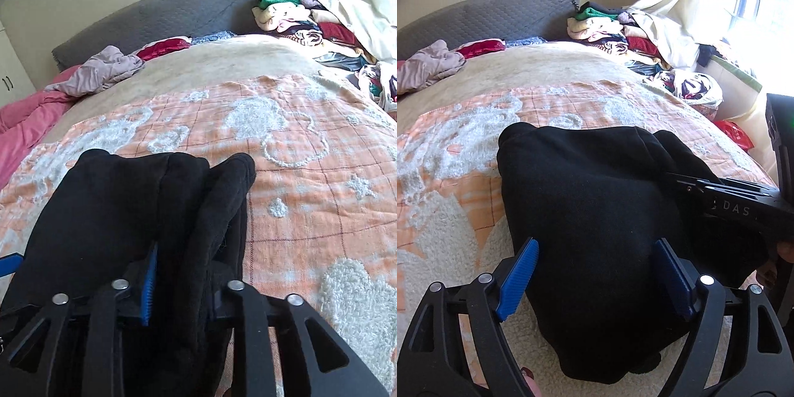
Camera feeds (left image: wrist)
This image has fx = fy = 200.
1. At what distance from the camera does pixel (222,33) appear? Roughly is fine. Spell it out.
One hundred nineteen centimetres
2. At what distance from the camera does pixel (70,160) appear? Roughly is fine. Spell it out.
Thirty-two centimetres
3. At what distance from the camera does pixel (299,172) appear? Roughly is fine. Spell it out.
Eighteen centimetres
